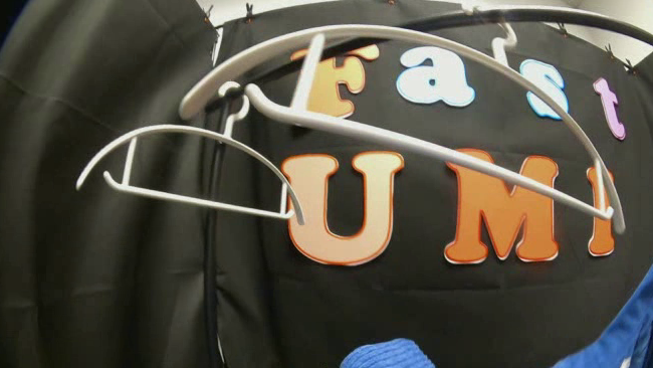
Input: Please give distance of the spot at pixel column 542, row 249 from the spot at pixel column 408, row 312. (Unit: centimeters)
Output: 44.1 cm
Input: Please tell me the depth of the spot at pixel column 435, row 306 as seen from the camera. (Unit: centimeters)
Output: 77.7 cm
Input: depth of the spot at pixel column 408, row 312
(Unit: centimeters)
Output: 78.3 cm
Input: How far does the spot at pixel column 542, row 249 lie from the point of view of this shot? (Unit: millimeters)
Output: 741 mm
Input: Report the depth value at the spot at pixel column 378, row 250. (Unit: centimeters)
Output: 81.4 cm
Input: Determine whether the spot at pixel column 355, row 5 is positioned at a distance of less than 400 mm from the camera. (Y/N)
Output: N
